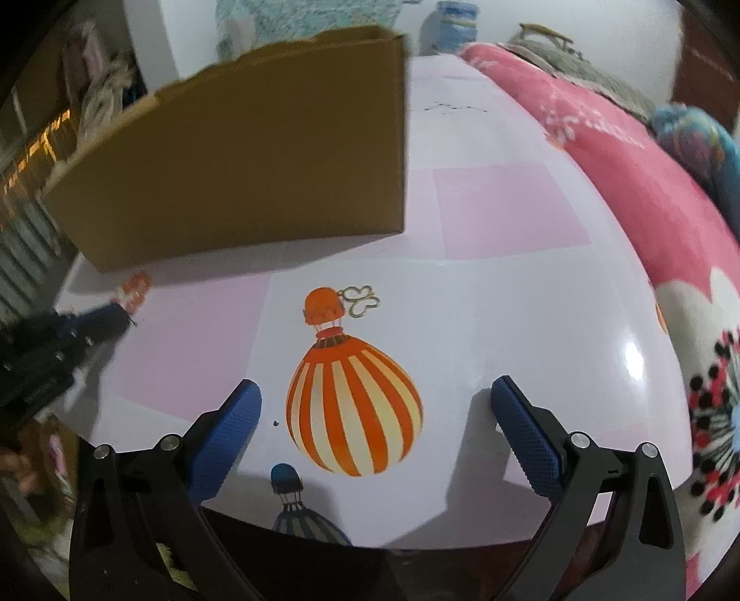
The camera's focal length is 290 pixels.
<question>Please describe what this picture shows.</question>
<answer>The picture shows a gripper with blue-padded fingers over a glossy white and pink surface printed with hot air balloons, on which a small gold-coloured wire item and a large brown box rest, with a pink floral fabric to the right.</answer>
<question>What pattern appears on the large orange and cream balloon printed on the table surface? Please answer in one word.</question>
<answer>Stripes</answer>
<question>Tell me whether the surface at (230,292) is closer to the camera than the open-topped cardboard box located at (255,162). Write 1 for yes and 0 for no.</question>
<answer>0</answer>
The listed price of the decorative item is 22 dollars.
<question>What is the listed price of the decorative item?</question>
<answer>22 dollars</answer>
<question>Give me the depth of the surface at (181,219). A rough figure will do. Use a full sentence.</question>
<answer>The surface at (181,219) has a depth from the camera of 141 mm.</answer>
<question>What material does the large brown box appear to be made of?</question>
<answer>The box appears to be made of cardboard.</answer>
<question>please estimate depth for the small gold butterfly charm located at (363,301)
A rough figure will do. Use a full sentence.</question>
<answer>The distance from the camera to the small gold butterfly charm located at (363,301) is 144 mm.</answer>
